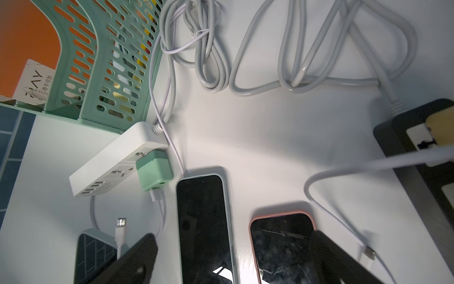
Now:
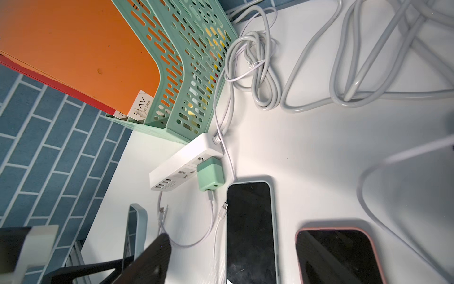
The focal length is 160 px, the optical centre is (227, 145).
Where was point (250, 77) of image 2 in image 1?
[192, 49]
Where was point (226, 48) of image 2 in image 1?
[159, 7]
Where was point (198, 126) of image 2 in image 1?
[132, 111]
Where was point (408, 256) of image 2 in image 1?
[338, 228]
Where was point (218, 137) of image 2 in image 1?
[159, 126]
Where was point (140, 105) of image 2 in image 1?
[35, 82]
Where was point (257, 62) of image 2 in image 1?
[199, 31]
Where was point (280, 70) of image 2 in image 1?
[227, 44]
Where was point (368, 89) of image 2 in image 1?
[313, 73]
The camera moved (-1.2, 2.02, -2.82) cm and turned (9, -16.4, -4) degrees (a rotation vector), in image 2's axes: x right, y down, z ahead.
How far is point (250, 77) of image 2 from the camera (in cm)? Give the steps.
In image 1: (192, 49)
Lens distortion: small, but non-square pixels can throw off triangulation
Depth by eye ≈ 31.1 cm
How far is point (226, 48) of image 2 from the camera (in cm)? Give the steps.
In image 1: (159, 7)
Lens distortion: small, but non-square pixels can throw off triangulation
Depth by eye ≈ 33.3 cm
